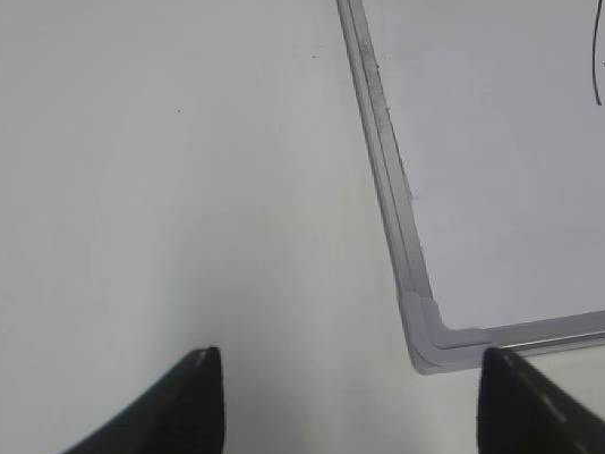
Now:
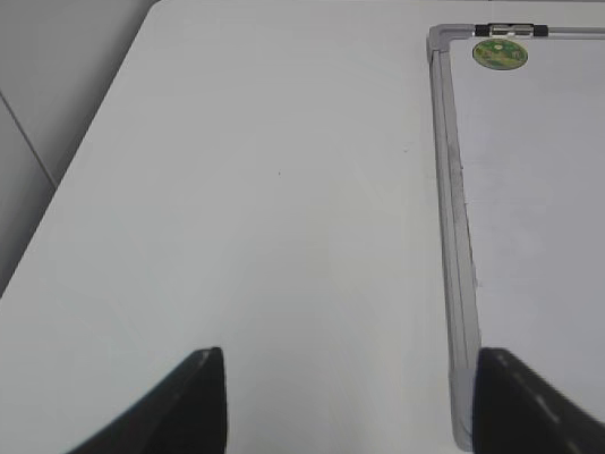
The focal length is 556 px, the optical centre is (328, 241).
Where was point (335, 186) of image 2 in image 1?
[244, 114]
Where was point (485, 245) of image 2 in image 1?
[414, 151]
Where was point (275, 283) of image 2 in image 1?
[199, 238]
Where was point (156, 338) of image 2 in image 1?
[81, 327]
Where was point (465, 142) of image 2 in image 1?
[377, 34]
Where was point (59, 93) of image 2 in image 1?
out of view
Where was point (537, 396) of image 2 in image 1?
on the gripper
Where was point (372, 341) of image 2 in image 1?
[312, 281]
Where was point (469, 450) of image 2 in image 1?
[427, 373]
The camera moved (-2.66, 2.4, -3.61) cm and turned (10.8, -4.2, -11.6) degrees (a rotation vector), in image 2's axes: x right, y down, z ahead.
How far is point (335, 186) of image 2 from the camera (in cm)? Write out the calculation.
Match in image 1: (244, 114)
Lens distortion: small
Without the rotation = (244, 114) rotated by (-10.8, 4.2, 11.6) degrees = (303, 211)
Parallax in x = 303 - 335 = -32 px
Pixels from centre = 303 - 328 = -25 px
Depth = (focal length * move right - pixels from centre * move ahead) / parallax = (556 * (-2.66) - (-25) * (-3.61)) / (-32) = (-1478.96 - 90.25) / (-32) = -1569.21 / (-32) = 49.0 cm
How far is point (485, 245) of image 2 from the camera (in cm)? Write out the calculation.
Match in image 1: (414, 151)
Lens distortion: small
Without the rotation = (414, 151) rotated by (-10.8, 4.2, 11.6) degrees = (461, 279)
Parallax in y = 279 - 245 = 34 px
Pixels from centre = 279 - 241 = 38 px
Depth = (focal length * move down - pixels from centre * move ahead) / parallax = (556 * 2.4 - 38 * (-3.61)) / 34 = (1334.4 - (-137.18)) / 34 = 1471.58 / 34 = 43.3 cm
